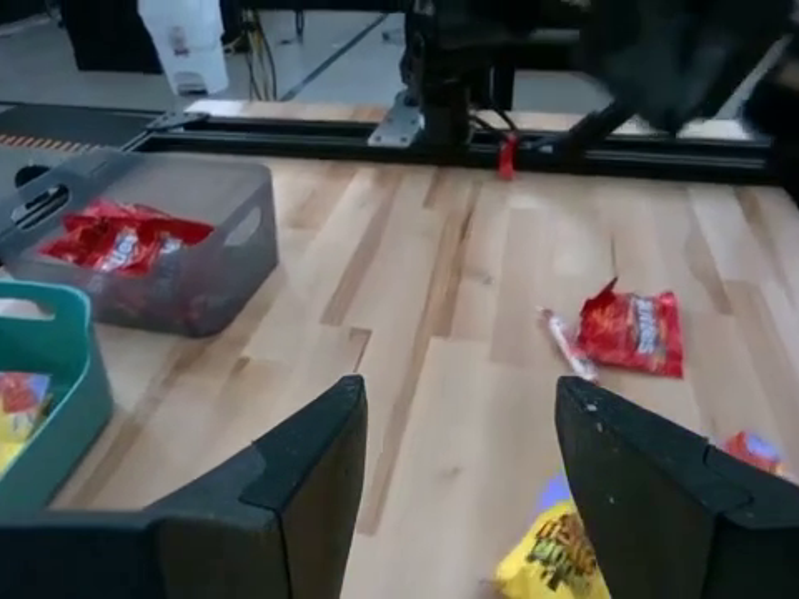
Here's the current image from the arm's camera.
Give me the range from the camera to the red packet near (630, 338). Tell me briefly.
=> Maybe 37.4 cm.
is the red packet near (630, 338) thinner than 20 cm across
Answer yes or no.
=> yes
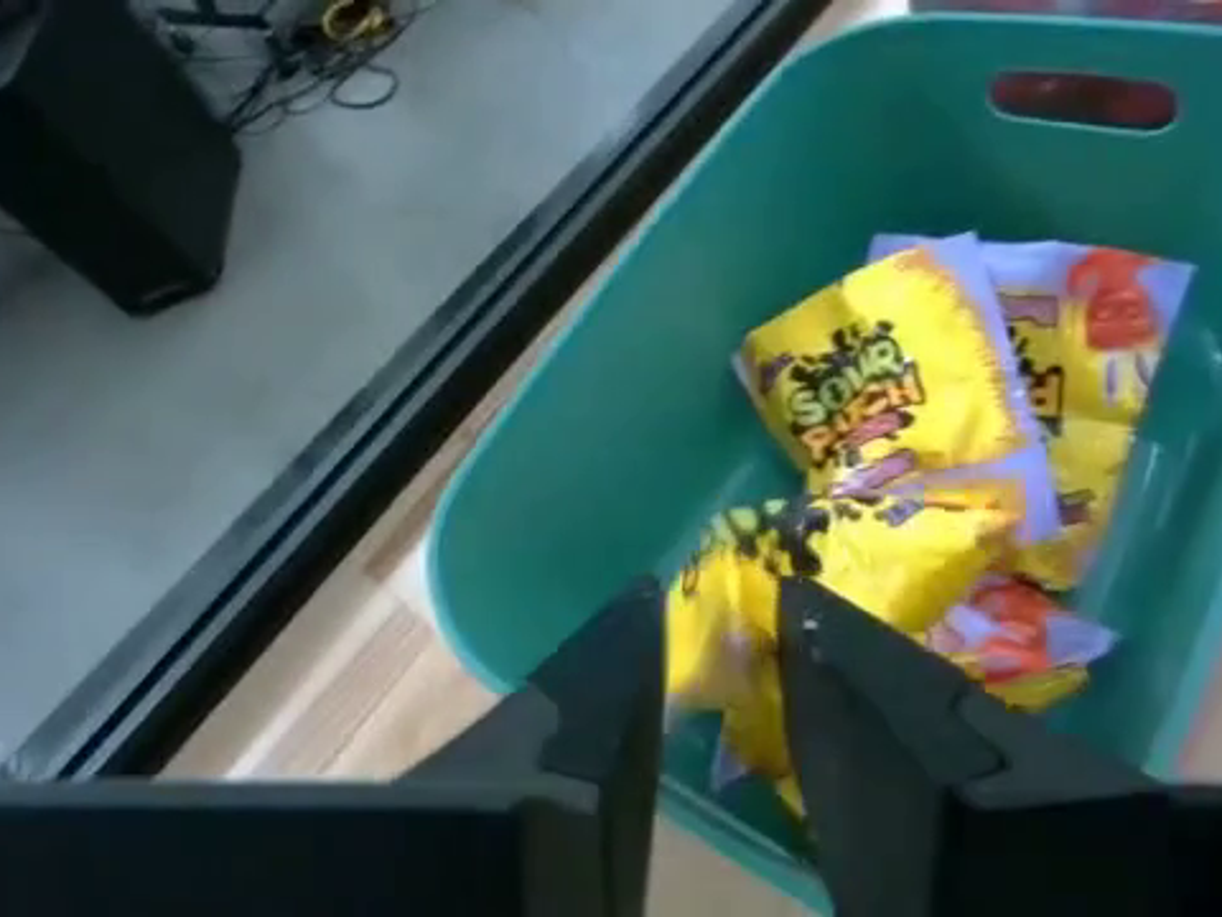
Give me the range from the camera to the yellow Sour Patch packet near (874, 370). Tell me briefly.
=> Maybe 20.6 cm.
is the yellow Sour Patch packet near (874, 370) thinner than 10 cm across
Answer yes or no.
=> yes
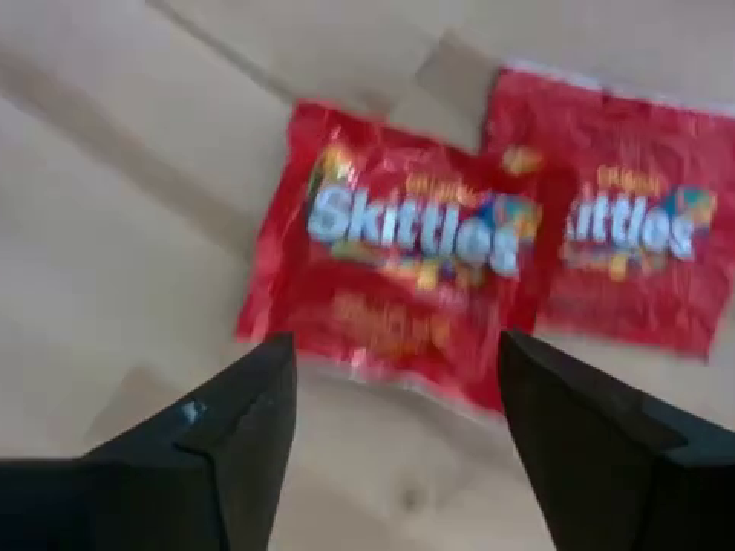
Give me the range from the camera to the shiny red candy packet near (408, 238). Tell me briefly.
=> Maybe 13.9 cm.
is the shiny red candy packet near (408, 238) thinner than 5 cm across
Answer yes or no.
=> no
